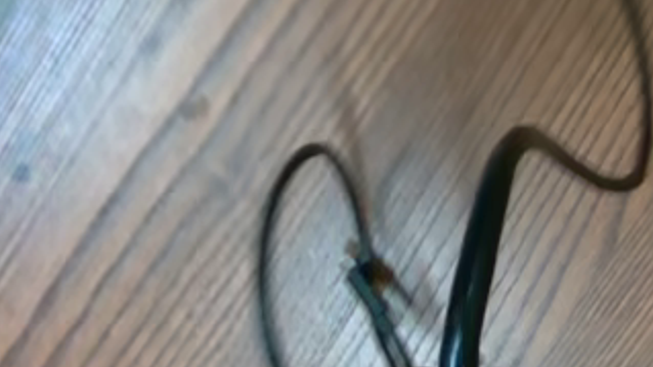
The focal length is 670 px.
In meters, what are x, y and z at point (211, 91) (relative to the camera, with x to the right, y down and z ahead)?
(-0.045, -0.038, 0.285)

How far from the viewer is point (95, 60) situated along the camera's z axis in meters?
0.29

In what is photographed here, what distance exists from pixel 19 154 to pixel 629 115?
0.25 metres

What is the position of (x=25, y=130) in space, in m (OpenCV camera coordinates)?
(-0.120, -0.022, 0.299)

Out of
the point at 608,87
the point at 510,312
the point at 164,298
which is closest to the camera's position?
the point at 608,87

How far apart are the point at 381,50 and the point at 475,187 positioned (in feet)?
0.23

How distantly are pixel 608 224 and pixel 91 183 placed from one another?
0.22 m

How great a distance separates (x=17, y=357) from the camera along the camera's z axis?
1.043ft

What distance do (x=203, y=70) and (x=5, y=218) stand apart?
104 millimetres

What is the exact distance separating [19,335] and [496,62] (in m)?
0.23

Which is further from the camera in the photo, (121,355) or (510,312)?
(121,355)

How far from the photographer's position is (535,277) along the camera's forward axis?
0.916ft

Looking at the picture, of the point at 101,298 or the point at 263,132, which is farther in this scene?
the point at 101,298

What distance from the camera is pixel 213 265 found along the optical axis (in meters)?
0.30

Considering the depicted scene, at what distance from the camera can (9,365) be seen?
319mm

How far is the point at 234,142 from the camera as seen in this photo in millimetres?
288

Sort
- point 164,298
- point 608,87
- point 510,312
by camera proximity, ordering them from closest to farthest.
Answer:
point 608,87 < point 510,312 < point 164,298

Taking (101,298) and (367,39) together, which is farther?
(101,298)

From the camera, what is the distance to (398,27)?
27.0cm

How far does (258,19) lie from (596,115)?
0.14 metres

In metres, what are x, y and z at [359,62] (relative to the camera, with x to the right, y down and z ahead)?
(0.014, -0.050, 0.274)

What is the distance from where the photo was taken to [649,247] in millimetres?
270

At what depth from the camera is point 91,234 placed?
303 mm
